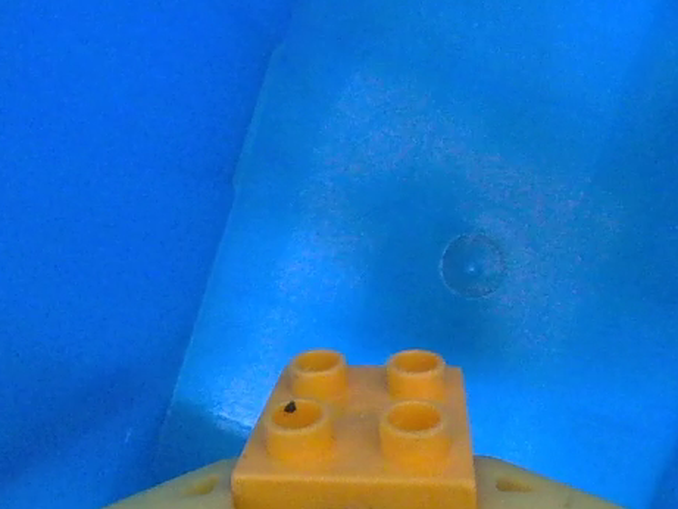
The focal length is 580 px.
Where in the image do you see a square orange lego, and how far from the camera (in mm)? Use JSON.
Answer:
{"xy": [356, 508], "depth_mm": 69}

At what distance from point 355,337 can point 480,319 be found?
1.26 inches

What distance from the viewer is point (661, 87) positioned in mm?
135

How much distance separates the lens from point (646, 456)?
141 mm

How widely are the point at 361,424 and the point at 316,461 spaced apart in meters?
0.01

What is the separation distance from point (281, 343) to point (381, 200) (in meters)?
0.04

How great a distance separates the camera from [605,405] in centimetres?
14.1

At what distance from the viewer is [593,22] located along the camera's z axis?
13.6 cm

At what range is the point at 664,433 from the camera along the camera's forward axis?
5.50 inches

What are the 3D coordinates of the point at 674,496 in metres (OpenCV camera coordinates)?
(0.081, 0.058, 0.134)

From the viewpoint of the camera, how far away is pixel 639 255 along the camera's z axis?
5.44 inches

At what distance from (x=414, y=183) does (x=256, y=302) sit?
51 millimetres

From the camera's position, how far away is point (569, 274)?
140 mm

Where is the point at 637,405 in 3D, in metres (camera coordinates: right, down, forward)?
(0.075, 0.038, 0.140)

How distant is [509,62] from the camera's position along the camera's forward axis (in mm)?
139
